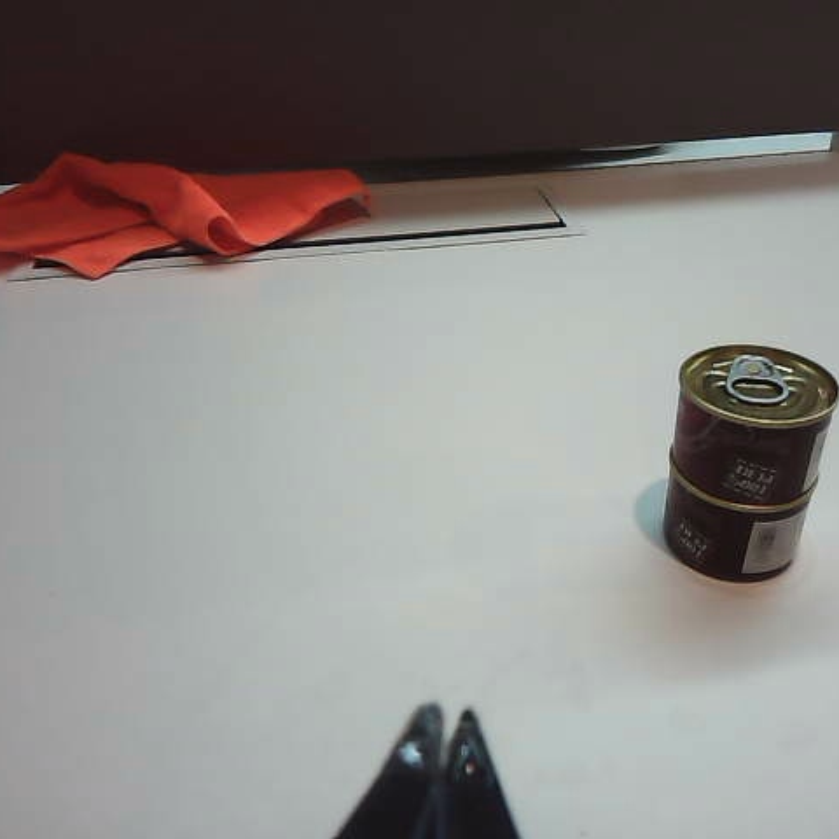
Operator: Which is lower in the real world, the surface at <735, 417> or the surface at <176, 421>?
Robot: The surface at <176, 421>
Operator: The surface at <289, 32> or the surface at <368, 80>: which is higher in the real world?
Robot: The surface at <289, 32>
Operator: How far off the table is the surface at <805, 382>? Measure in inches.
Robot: 2.8 inches
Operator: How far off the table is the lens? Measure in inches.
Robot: 8.6 inches
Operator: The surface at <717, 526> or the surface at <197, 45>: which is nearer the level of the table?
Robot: The surface at <717, 526>
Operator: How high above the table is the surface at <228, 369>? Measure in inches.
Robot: 0.0 inches
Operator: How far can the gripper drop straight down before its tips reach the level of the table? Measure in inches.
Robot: 5.3 inches
